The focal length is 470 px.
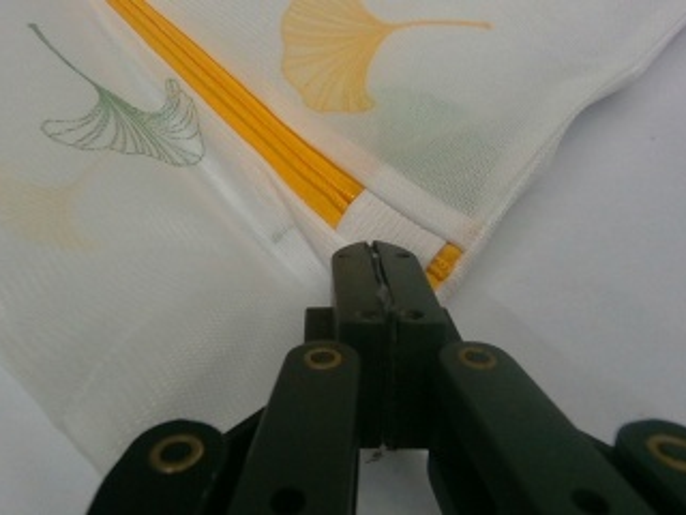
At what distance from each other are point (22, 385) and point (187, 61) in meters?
0.10

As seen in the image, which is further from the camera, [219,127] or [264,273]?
[219,127]

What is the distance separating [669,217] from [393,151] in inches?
2.67

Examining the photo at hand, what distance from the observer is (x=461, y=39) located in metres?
0.13

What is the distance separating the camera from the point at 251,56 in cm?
13.9

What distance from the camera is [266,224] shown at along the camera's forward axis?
4.19 inches

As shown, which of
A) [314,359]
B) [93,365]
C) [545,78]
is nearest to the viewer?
[314,359]

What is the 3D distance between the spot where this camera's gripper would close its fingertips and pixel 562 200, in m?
0.05

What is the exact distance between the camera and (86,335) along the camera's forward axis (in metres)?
0.10

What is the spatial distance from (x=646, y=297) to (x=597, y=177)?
0.03m

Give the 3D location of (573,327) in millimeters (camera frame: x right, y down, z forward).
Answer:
(51, 15, 104)

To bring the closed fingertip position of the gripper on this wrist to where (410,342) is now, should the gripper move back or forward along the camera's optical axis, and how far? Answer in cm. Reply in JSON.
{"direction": "back", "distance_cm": 4.3}

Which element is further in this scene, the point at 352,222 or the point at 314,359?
the point at 352,222

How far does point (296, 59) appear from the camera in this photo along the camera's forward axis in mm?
135

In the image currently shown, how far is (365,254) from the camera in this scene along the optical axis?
0.09 meters

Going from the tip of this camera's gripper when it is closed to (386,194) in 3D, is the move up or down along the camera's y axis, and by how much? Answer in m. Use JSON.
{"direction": "up", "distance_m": 0.020}

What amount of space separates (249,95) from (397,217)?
0.06 m

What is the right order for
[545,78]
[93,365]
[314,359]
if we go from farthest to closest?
[545,78]
[93,365]
[314,359]

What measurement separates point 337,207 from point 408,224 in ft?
0.05

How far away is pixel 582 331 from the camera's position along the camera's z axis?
0.10 metres

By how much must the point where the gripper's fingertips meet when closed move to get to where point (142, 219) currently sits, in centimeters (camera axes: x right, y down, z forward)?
(-5.6, -1.6, 0.2)

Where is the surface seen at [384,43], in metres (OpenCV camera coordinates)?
(0.012, -0.061, 0.132)

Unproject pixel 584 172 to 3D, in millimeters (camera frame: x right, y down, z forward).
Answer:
(60, -21, 118)

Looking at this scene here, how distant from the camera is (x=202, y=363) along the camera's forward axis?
0.309 feet

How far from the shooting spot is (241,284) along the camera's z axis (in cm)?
10.2

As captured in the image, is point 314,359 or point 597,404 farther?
point 597,404
